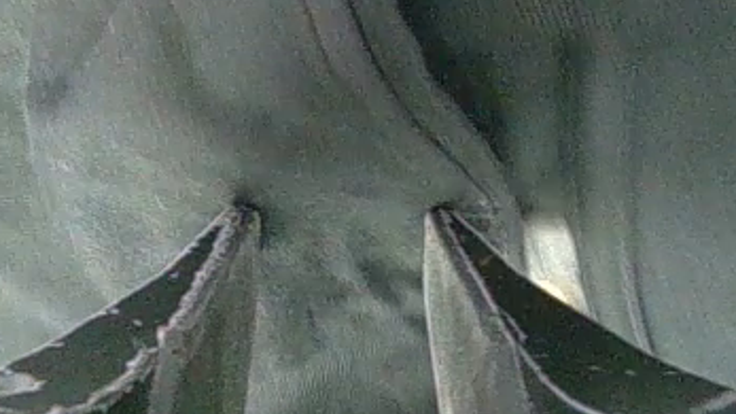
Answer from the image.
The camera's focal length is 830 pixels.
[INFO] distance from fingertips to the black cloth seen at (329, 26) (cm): 3.8
